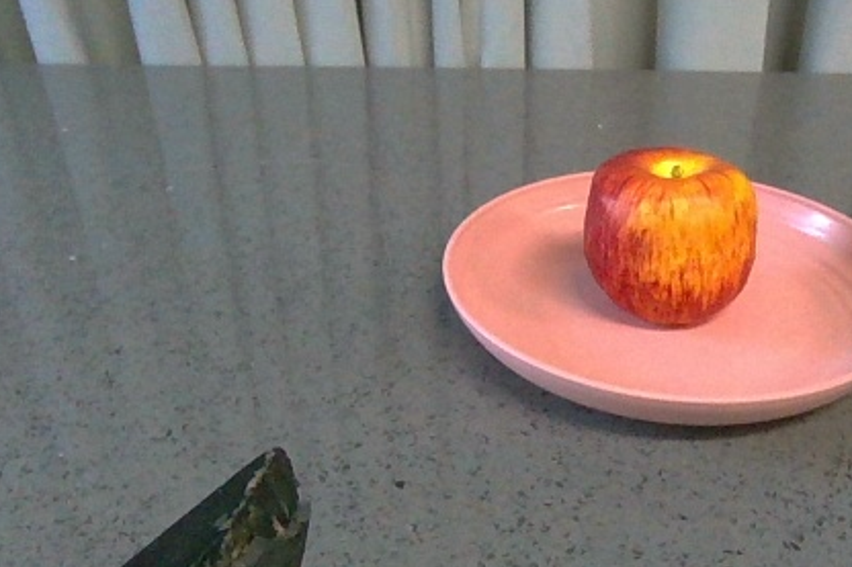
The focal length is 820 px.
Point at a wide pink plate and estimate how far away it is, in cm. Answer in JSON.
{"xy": [826, 312], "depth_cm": 34.8}
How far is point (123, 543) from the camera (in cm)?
24.4
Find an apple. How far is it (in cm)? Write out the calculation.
Location: (670, 209)
Opposite edges: (670, 148), (670, 326)
Size in the image = 326 - 148 = 178 px
Actual size ≈ 7.3 cm
Distance from the camera = focal length · actual size / size in the image = 820 · 7.3 / 178 = 33.6 cm
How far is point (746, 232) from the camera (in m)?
0.32
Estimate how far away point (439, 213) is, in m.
0.45
